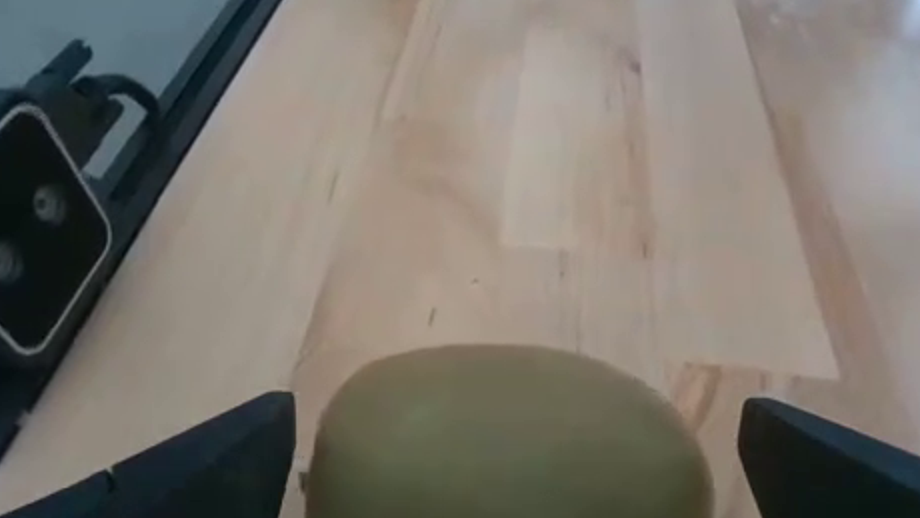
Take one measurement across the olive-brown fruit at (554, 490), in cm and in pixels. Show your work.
Actual span ≈ 6.7 cm
Endpoints: (303, 490), (711, 490)
Apparent span = 711 - 303 = 408 px
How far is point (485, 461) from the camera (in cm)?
9.7
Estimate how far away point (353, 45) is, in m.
0.25
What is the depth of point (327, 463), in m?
0.10
